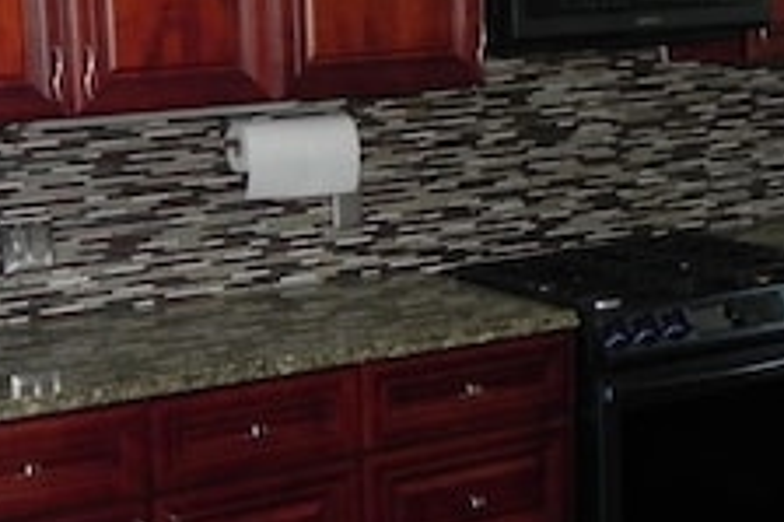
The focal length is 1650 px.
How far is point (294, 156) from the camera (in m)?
3.555
